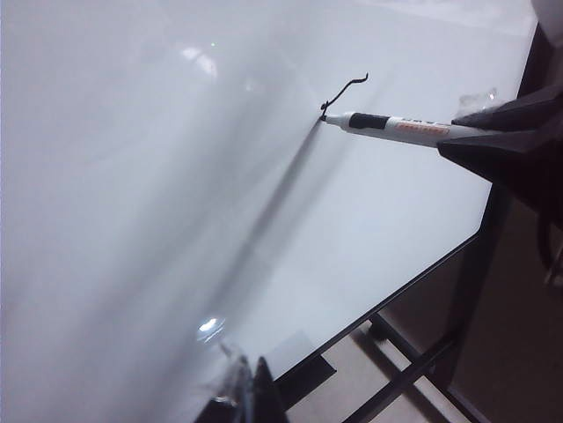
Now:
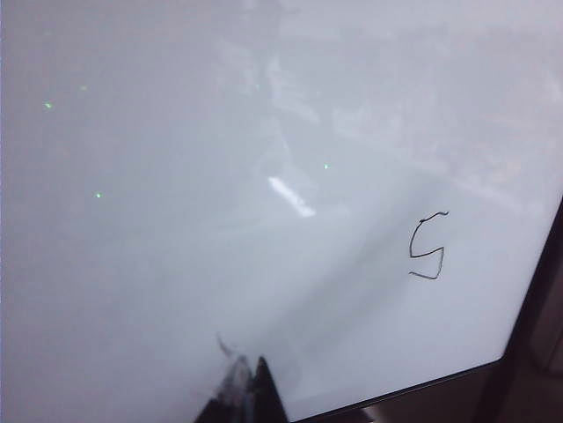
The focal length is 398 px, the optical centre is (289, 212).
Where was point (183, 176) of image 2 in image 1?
out of view
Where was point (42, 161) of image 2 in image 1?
out of view
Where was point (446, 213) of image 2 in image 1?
[364, 78]
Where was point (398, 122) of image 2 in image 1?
out of view
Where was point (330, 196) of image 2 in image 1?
[101, 121]
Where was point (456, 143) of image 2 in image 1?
out of view
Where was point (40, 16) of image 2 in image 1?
out of view
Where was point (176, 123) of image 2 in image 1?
out of view
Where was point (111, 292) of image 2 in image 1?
out of view
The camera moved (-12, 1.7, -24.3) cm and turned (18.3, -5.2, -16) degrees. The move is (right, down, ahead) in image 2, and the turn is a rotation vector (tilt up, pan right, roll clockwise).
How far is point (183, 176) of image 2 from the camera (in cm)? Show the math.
Same point in image 1: out of view, so can't triangulate
Depth ≈ 39.4 cm
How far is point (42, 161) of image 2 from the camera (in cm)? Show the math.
Same point in image 1: out of view, so can't triangulate
Depth ≈ 34.4 cm
